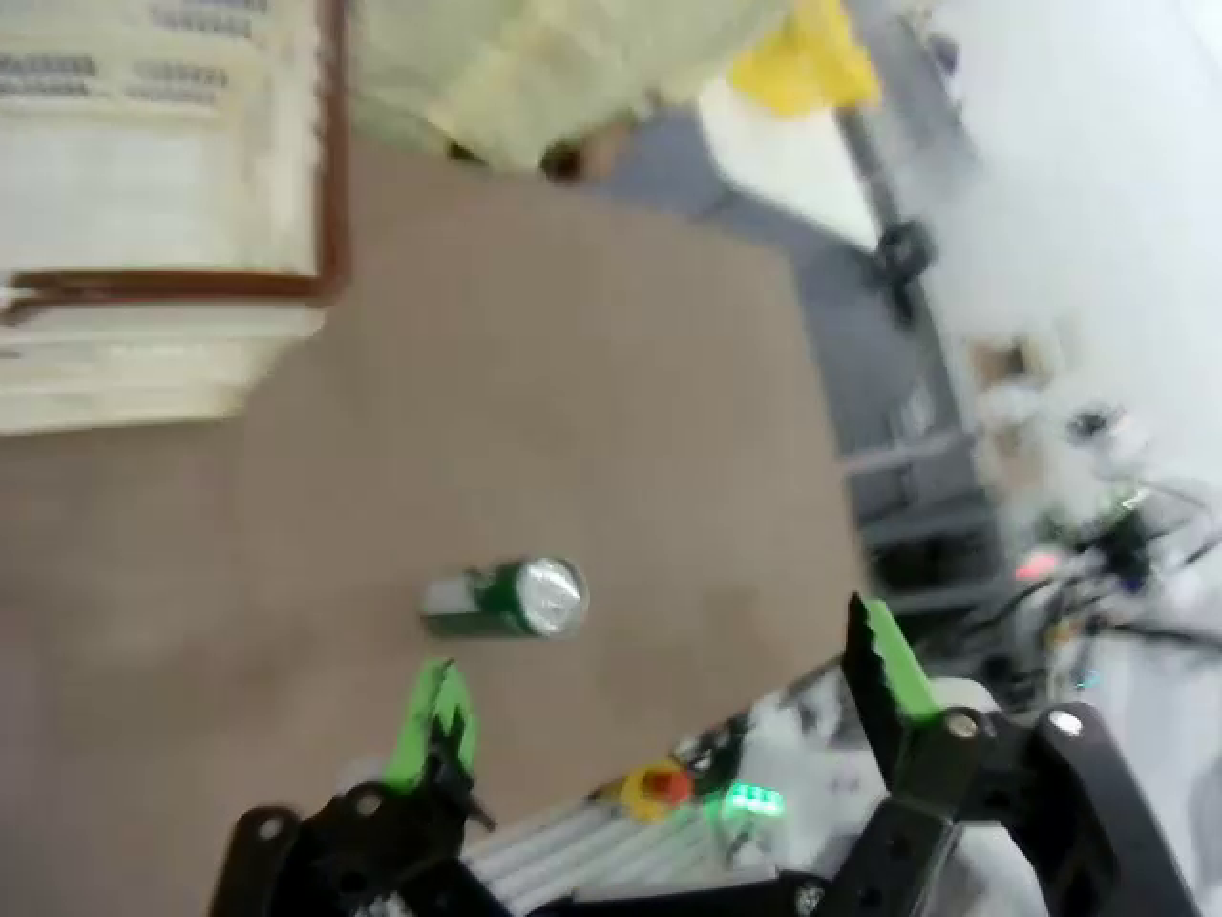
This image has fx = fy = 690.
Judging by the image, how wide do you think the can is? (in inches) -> 1.9
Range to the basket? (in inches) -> 10.7
